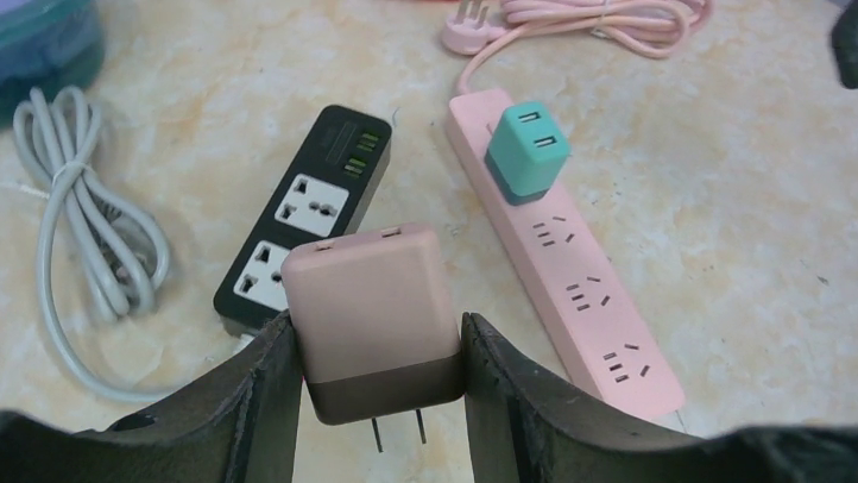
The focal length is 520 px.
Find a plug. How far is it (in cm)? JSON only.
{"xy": [365, 296], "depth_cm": 12.4}
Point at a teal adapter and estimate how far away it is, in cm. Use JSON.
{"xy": [527, 152], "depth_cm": 27.3}
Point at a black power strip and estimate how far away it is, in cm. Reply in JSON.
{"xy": [306, 224], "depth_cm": 29.3}
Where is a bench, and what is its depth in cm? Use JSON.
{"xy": [727, 212], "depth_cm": 35.5}
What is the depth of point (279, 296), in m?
0.271
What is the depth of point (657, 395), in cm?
26.5
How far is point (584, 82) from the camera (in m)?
0.404
